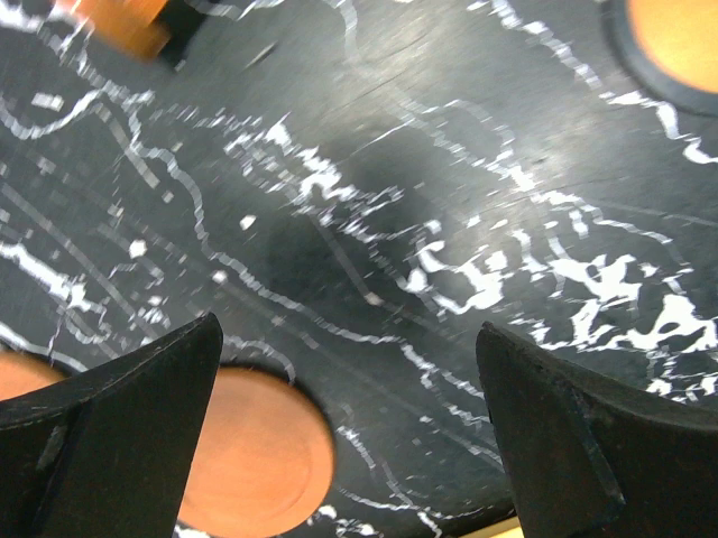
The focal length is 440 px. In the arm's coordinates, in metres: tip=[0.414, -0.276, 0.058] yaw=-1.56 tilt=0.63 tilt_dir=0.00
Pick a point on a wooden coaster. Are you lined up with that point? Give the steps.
Wooden coaster: pixel (263, 465)
Spot straight below the gripper: (346, 294)
Gap right in the picture ≈ -0.040 m
Gap up in the picture ≈ -0.084 m
Picture right, in the arm's axes = (cos(yaw), sin(yaw)) = (cos(-1.56), sin(-1.56)) = (0.011, -1.000)
Picture up, in the arm's axes = (-sin(yaw), cos(yaw)) = (1.000, 0.011)
Move = gap right · picture right + gap up · picture up = -0.040 · (0.011, -1.000) + (-0.084) · (1.000, 0.011) = (-0.084, 0.039) m
Target = tip + move = (0.414, -0.276) + (-0.084, 0.039) = (0.330, -0.237) m
Length of the move = √((-0.084)² + 0.039²) = 0.093 m
Lined up (within 0.02 m)? 0.093 ≥ 0.02, so no
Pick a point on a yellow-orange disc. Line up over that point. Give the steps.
Yellow-orange disc: pixel (677, 30)
Spot straight below the gripper: (346, 294)
Gap right in the picture ≈ 0.119 m
Gap up in the picture ≈ 0.101 m
Picture right, in the arm's axes = (cos(yaw), sin(yaw)) = (cos(-1.56), sin(-1.56)) = (0.011, -1.000)
Picture up, in the arm's axes = (-sin(yaw), cos(yaw)) = (1.000, 0.011)
Move = gap right · picture right + gap up · picture up = 0.119 · (0.011, -1.000) + 0.101 · (1.000, 0.011) = (0.102, -0.118) m
Target = tip + move = (0.414, -0.276) + (0.102, -0.118) = (0.516, -0.394) m
Length of the move = √(0.102² + (-0.118)²) = 0.156 m
Lined up to begin with (within 0.02 m)? 0.156 ≥ 0.02, so no
